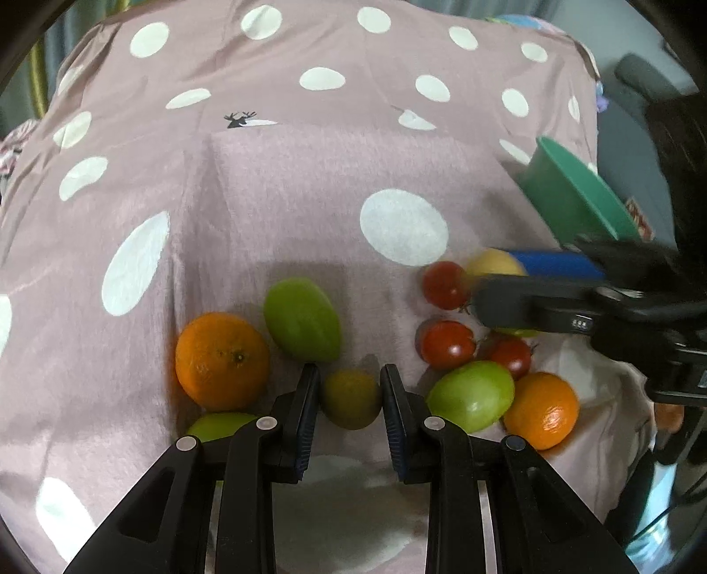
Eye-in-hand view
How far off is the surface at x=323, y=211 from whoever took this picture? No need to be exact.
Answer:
Around 19 cm.
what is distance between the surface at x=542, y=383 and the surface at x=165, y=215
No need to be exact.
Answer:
Somewhere around 23 cm.
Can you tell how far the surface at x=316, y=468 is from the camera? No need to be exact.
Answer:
11 cm from the camera.
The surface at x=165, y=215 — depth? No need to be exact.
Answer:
I'd estimate 13 cm.
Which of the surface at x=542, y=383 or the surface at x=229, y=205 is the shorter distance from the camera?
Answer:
That's the surface at x=542, y=383.
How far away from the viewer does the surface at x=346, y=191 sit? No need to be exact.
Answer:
It's 20 cm away.
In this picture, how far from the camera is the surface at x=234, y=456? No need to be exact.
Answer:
Around 6 cm.
